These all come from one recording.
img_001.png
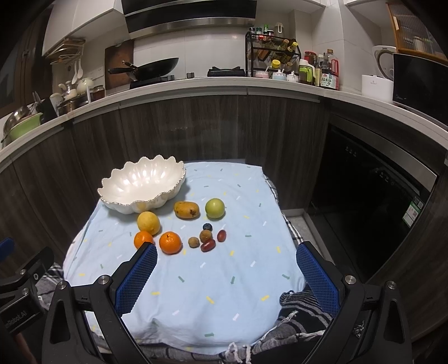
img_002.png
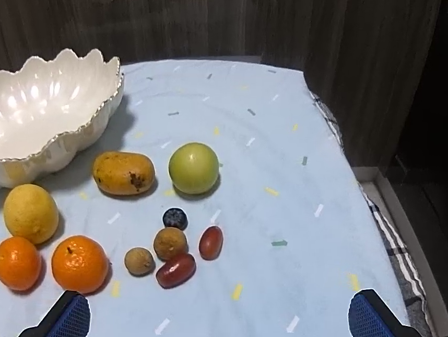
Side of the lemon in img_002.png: left.
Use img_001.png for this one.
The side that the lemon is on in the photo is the left.
